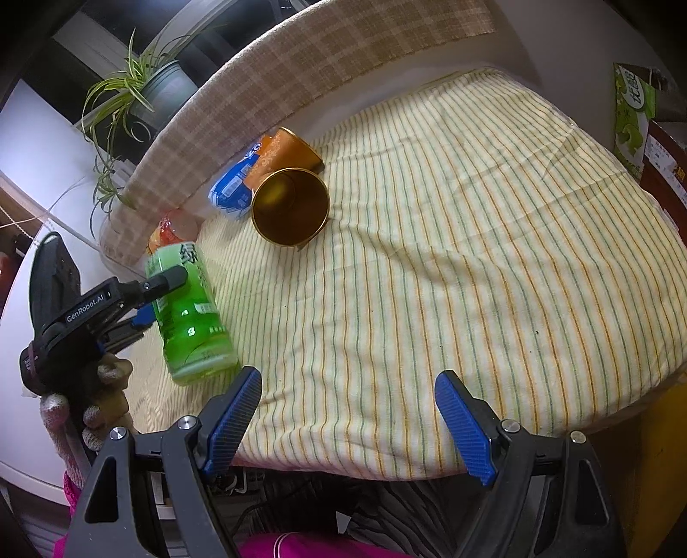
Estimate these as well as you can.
Work out whether pixel (x=320, y=497) or pixel (x=518, y=410) is the more distant one. Use a full sentence.
Out of pixel (x=320, y=497) and pixel (x=518, y=410), the one further from the camera is pixel (x=320, y=497).
Work out whether pixel (x=146, y=287) or pixel (x=299, y=202) is the more distant one. Use a full sentence.
Out of pixel (x=146, y=287) and pixel (x=299, y=202), the one further from the camera is pixel (x=299, y=202).
Work out whether pixel (x=133, y=334) or pixel (x=335, y=434) is the more distant one. Use a full sentence.
Out of pixel (x=133, y=334) and pixel (x=335, y=434), the one further from the camera is pixel (x=133, y=334).
